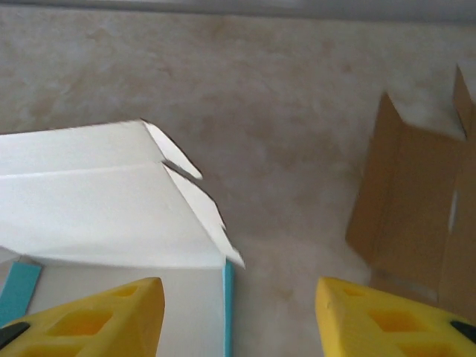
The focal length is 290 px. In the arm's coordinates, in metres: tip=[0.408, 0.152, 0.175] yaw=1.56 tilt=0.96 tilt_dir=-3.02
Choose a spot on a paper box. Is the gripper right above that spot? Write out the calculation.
Paper box: at (97, 206)
Going straight down, the gripper lands at: (276, 319)
Gap right in the image: about -0.096 m
Gap up in the image: about 0.058 m
Image right, in the arm's axes = (cos(yaw), sin(yaw)) = (cos(1.56), sin(1.56)) = (0.011, 1.000)
Image up, in the arm's axes = (-sin(yaw), cos(yaw)) = (-1.000, 0.011)
Move = gap right * image right + gap up * image up = -0.096 * (0.011, 1.000) + 0.058 * (-1.000, 0.011) = (-0.059, -0.095) m
New position = tip + move = (0.408, 0.152) + (-0.059, -0.095) = (0.349, 0.057) m
Length of the move = sqrt((-0.059)^2 + (-0.095)^2) = 0.112 m
Lined up (within 0.02 m)? 0.112 >= 0.02, so no
